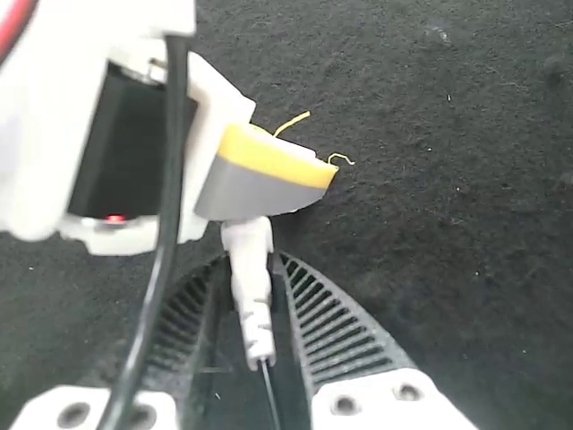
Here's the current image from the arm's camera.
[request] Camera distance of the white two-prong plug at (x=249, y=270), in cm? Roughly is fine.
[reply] 12 cm
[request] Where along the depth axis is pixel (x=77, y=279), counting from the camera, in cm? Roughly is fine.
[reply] 21 cm
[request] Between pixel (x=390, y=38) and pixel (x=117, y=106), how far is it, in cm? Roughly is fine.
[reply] 24 cm
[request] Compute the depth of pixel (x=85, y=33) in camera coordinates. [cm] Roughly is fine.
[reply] 7 cm
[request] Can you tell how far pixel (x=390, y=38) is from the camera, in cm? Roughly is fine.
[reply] 27 cm
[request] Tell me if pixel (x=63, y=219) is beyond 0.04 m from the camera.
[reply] yes
